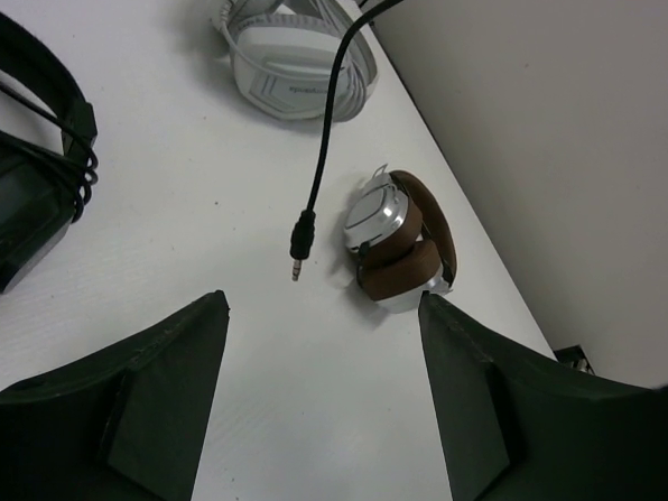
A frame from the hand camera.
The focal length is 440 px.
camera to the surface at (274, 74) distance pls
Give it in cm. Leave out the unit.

37.6

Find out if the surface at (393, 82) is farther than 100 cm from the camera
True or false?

False.

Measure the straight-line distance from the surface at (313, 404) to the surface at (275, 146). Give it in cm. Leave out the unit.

24.0

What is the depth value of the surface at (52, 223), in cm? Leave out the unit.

21.0

